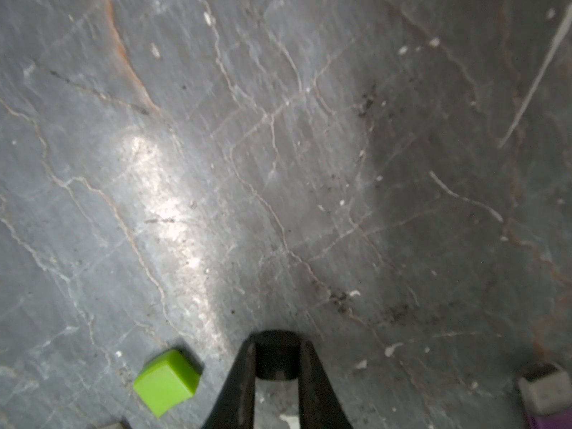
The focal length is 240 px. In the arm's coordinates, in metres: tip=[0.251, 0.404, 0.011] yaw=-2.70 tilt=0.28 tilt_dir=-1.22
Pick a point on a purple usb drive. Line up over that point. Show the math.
Purple usb drive: at (548, 397)
Spot straight below the gripper: (282, 352)
Gap right in the picture ≈ 0.105 m
Gap up in the picture ≈ -0.014 m
Picture right, in the arm's axes = (cos(yaw), sin(yaw)) = (cos(-2.70), sin(-2.70)) = (-0.904, -0.427)
Picture up, in the arm's axes = (-sin(yaw), cos(yaw)) = (0.427, -0.904)
Move = gap right × picture right + gap up × picture up = 0.105 × (-0.904, -0.427) + (-0.014) × (0.427, -0.904) = (-0.101, -0.032) m
Target = tip + move = (0.251, 0.404) + (-0.101, -0.032) = (0.150, 0.372) m
Distance to move = √((-0.101)² + (-0.032)²) = 0.106 m
Lined up before moving (within 0.02 m)? 0.106 ≥ 0.02, so no
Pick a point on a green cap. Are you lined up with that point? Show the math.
Green cap: at (164, 385)
Spot straight below the gripper: (282, 352)
Gap right in the picture ≈ -0.045 m
Gap up in the picture ≈ -0.009 m
Picture right, in the arm's axes = (cos(yaw), sin(yaw)) = (cos(-2.70), sin(-2.70)) = (-0.904, -0.427)
Picture up, in the arm's axes = (-sin(yaw), cos(yaw)) = (0.427, -0.904)
Move = gap right × picture right + gap up × picture up = -0.045 × (-0.904, -0.427) + (-0.009) × (0.427, -0.904) = (0.037, 0.027) m
Target = tip + move = (0.251, 0.404) + (0.037, 0.027) = (0.288, 0.431) m
Distance to move = √(0.037² + 0.027²) = 0.046 m
Lined up (within 0.02 m)? 0.046 ≥ 0.02, so no
